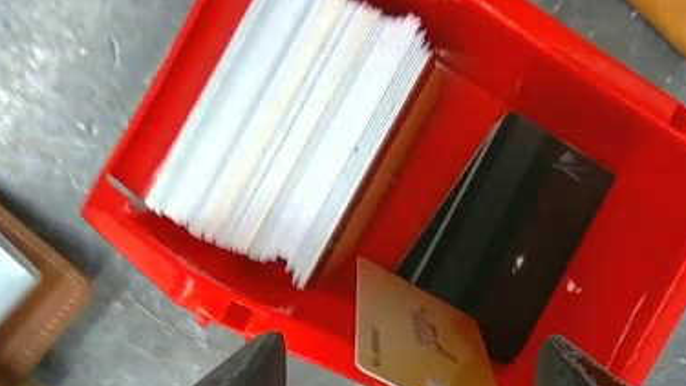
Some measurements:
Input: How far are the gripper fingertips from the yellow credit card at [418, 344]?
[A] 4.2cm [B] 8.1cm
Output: B
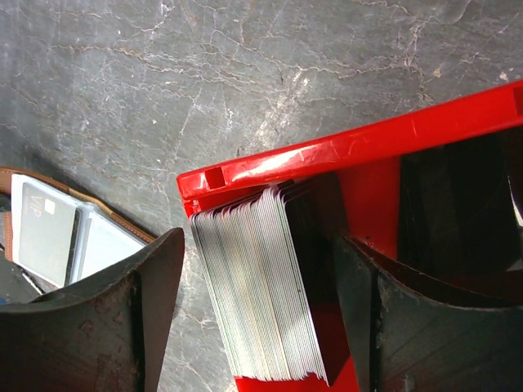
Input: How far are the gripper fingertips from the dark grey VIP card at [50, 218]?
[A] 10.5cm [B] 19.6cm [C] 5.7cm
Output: B
